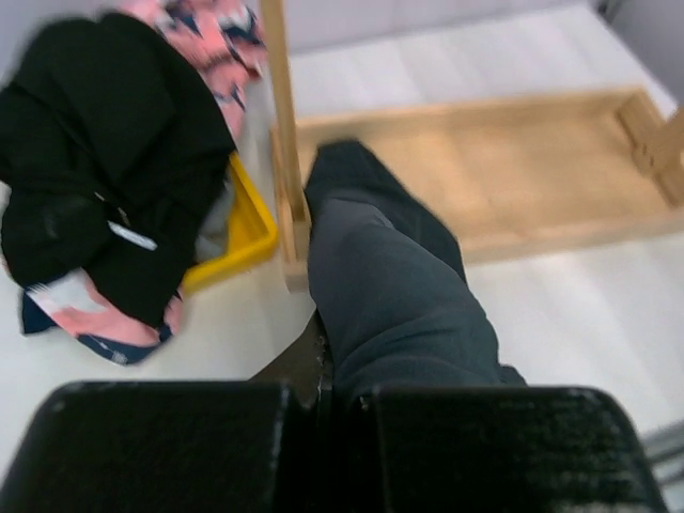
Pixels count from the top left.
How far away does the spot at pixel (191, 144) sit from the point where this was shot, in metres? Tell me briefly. The spot at pixel (191, 144) appears at a camera distance of 0.445 m.
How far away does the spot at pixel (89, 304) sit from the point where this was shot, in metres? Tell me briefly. The spot at pixel (89, 304) appears at a camera distance of 0.440 m.
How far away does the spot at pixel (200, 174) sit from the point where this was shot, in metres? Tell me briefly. The spot at pixel (200, 174) appears at a camera distance of 0.461 m.
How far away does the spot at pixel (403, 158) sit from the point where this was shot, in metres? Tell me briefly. The spot at pixel (403, 158) appears at a camera distance of 0.615 m.
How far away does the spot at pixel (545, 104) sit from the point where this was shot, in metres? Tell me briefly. The spot at pixel (545, 104) appears at a camera distance of 0.619 m.
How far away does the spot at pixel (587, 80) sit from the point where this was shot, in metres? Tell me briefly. The spot at pixel (587, 80) appears at a camera distance of 0.706 m.
